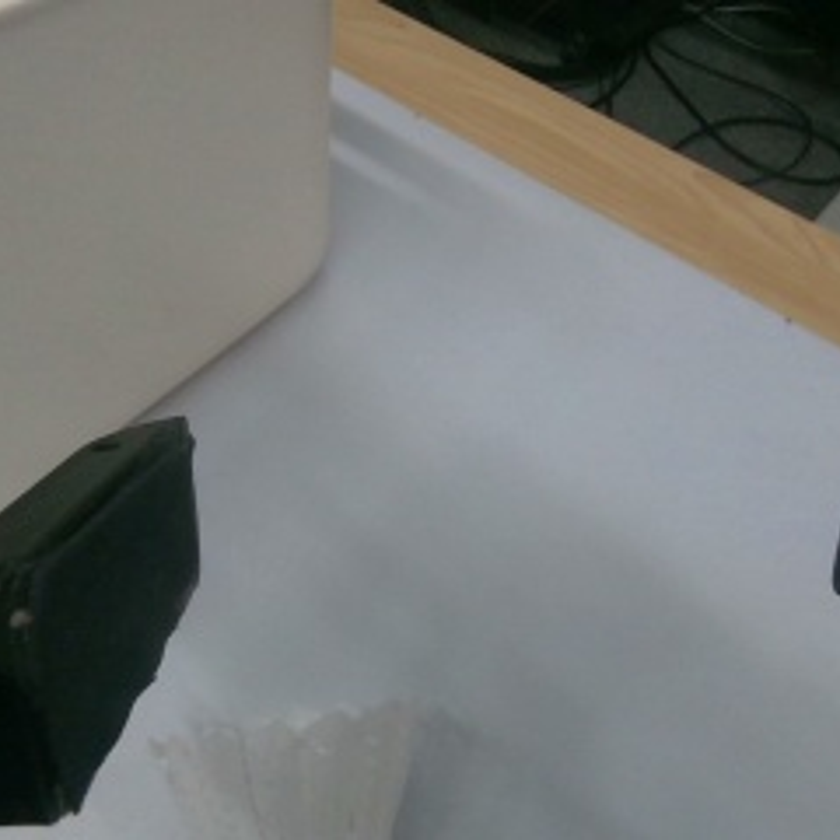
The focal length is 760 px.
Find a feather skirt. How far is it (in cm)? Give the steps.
Pixel: (295, 771)
Endpoints: (172, 798), (411, 766)
Size in the image = √((411 - 172)² + (798 - 766)²) = 241 px
True size ≈ 6.3 cm
Distance from the camera = focal length · true size / size in the image = 760 · 6.3 / 241 = 19.9 cm
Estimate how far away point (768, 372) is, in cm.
30.0
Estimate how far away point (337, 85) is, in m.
0.39
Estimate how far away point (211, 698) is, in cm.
21.4
